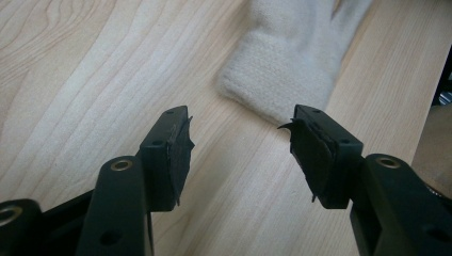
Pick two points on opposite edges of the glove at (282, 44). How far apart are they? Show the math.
Actual span ≈ 8.2 cm
Edges: (249, 30), (339, 69)
Span in the image = √((339 - 249)² + (69 - 30)²) = 98 px
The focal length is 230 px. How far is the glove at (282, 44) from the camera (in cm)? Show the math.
Depth = focal length · actual span / span in the image = 230 · 8.2 / 98 = 19.2 cm
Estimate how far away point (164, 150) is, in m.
0.077
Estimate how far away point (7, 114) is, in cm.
13.5
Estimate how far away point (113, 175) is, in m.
0.070
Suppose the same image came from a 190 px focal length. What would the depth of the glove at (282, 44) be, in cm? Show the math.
Depth = focal length · actual span / span in the image = 190 · 8.2 / 98 = 15.9 cm
